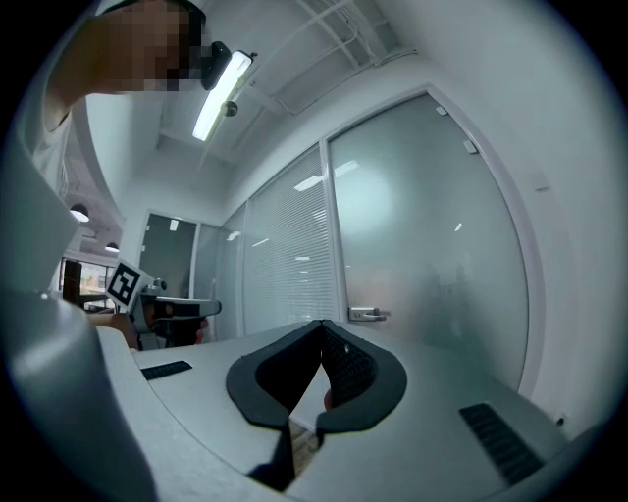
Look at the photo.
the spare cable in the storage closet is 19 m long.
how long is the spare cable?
19 m
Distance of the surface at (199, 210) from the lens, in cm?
217.1 centimetres
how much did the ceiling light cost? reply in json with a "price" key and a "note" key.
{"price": null, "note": "can't tell the price from a photo"}
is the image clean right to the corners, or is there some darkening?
the corners go black, like you'd get with a fisheye lens.
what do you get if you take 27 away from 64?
64 minus 27 is 37.
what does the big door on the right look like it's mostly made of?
frosted glass
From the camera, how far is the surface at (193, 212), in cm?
208.9 centimetres
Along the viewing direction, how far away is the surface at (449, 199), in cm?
50.3 centimetres
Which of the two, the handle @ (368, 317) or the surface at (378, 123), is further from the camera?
the surface at (378, 123)
